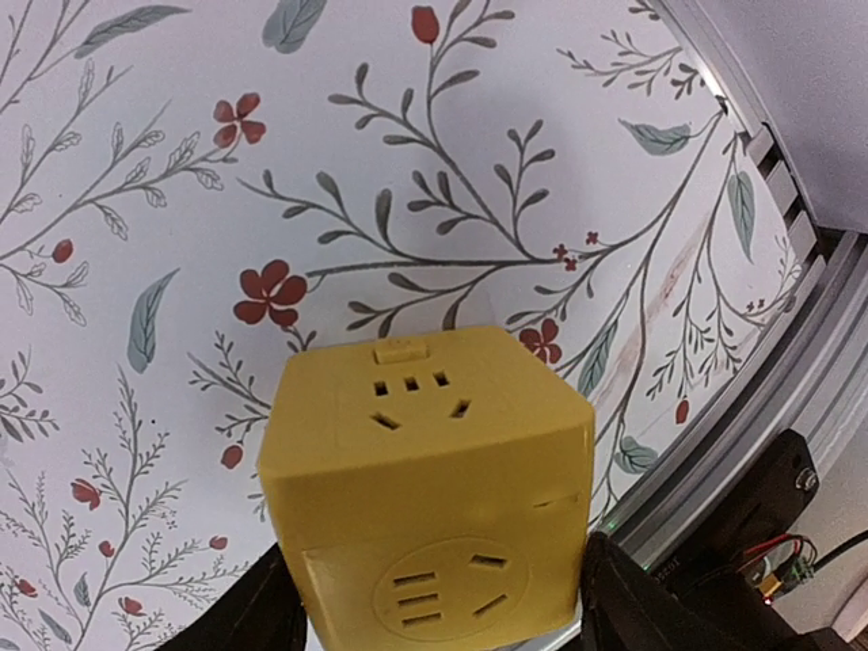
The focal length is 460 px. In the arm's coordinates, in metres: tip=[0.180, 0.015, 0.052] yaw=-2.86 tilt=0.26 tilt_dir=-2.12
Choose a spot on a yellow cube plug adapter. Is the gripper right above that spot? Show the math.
Yellow cube plug adapter: at (426, 495)
Where the gripper would land: (441, 561)
Offset right in the image ≈ -0.005 m
Offset up in the image ≈ 0.029 m
Image right, in the arm's axes = (cos(yaw), sin(yaw)) = (cos(-2.86), sin(-2.86)) = (-0.961, -0.278)
Image up, in the arm's axes = (-sin(yaw), cos(yaw)) = (0.278, -0.961)
Move = offset right · image right + offset up · image up = -0.005 · (-0.961, -0.278) + 0.029 · (0.278, -0.961) = (0.013, -0.026) m
Goal = tip + move = (0.180, 0.015) + (0.013, -0.026) = (0.193, -0.011) m
Distance to move = √(0.013² + (-0.026)²) = 0.029 m
Lined up (within 0.02 m)? 0.029 ≥ 0.02, so no
